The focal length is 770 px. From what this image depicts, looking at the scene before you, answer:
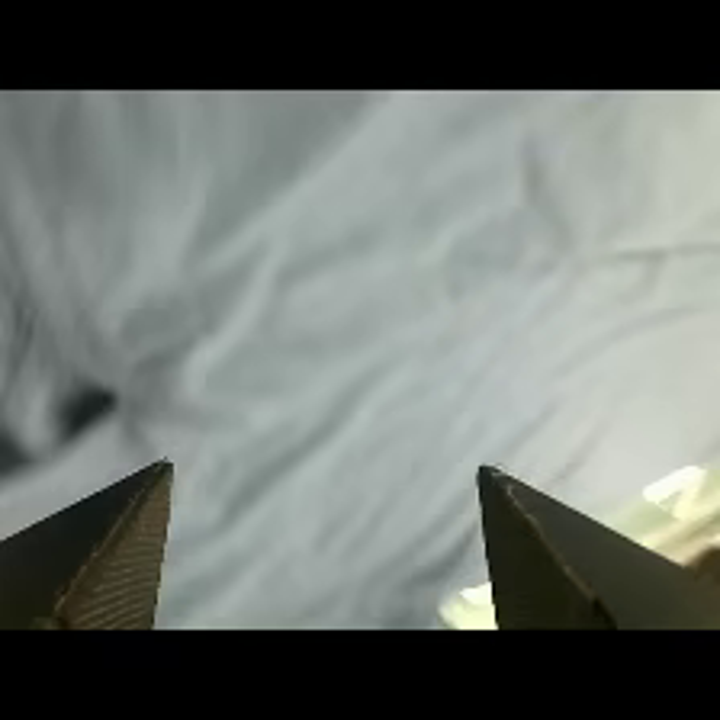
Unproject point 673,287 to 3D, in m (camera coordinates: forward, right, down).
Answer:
(0.401, 0.175, -0.044)

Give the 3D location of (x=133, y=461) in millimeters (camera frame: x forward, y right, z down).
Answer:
(230, -60, 26)

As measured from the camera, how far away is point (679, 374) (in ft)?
1.576

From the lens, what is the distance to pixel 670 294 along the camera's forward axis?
0.403 m

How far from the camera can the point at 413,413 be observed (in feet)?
1.024

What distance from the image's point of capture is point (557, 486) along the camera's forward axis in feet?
1.505

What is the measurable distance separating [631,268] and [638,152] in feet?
0.228

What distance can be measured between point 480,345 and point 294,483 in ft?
0.311

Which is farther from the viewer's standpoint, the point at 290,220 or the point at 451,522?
the point at 451,522

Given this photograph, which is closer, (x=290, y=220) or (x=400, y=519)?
(x=290, y=220)

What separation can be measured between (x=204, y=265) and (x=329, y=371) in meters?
0.072

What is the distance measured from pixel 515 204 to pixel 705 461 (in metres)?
0.449

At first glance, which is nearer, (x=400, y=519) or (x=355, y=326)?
(x=355, y=326)

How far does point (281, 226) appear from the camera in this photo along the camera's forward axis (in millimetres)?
212

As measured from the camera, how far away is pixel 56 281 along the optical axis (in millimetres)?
183

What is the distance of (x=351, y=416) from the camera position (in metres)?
0.287

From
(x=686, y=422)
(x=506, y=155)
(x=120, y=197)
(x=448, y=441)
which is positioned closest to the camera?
(x=120, y=197)

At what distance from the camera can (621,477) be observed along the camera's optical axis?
1.718ft

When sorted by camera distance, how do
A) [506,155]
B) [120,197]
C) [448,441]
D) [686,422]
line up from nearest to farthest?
[120,197], [506,155], [448,441], [686,422]

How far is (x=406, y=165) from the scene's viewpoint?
228 millimetres

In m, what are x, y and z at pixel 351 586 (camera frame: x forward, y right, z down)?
(0.368, 0.008, 0.102)

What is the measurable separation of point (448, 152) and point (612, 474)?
0.338 meters

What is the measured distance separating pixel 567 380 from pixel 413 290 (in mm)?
153
